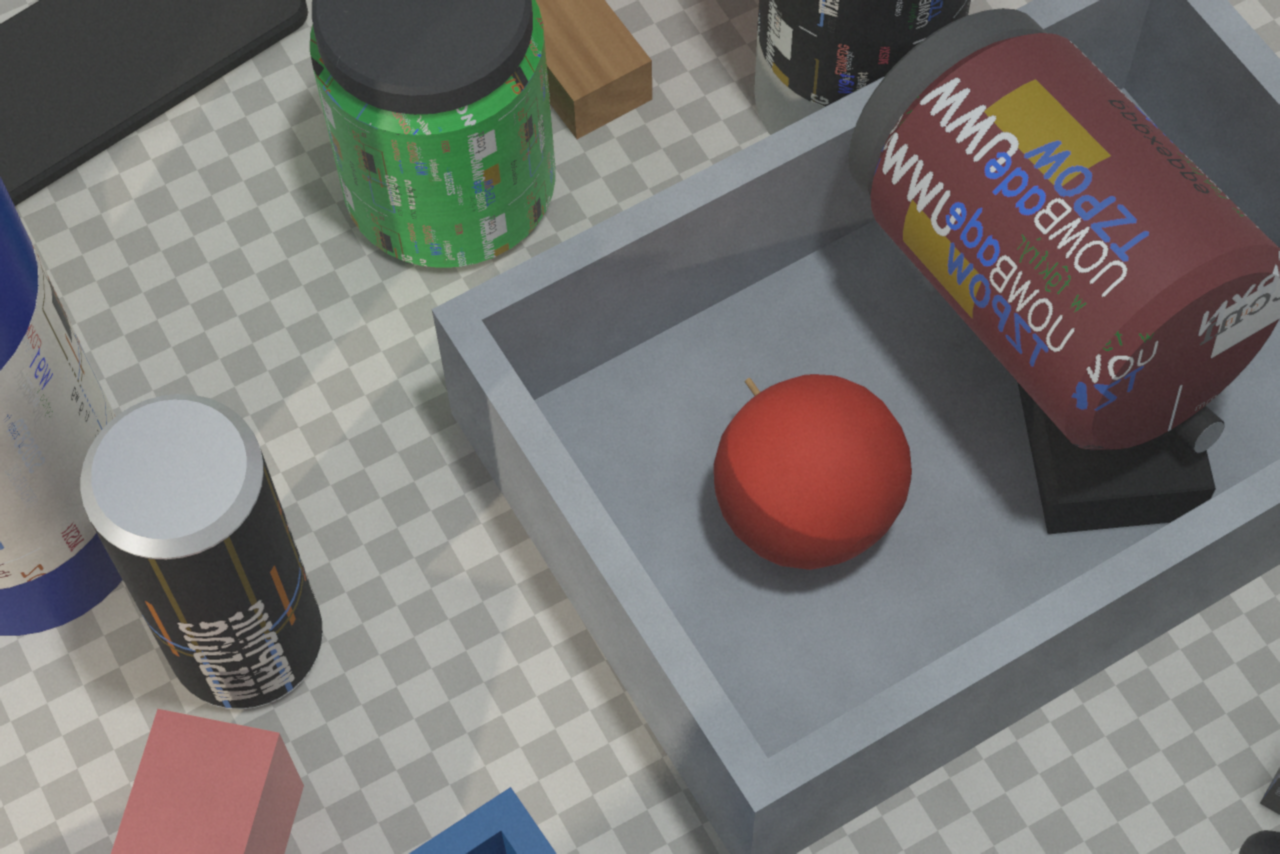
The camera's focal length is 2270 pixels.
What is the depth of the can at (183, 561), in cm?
66.9
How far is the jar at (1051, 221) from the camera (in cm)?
73.9
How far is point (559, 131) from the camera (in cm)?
86.9
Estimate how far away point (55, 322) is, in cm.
67.8
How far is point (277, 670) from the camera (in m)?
0.743
